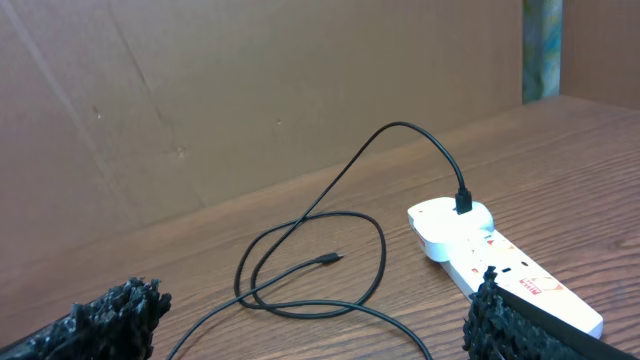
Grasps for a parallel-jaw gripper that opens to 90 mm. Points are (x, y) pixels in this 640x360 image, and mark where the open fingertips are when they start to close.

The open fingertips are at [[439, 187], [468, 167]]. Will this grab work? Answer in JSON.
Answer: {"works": true}

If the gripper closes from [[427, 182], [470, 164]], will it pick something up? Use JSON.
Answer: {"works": true}

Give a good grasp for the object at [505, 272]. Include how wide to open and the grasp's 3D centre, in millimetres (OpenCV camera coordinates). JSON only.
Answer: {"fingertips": [[443, 183], [465, 171]], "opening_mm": 27, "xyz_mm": [130, -1, 305]}

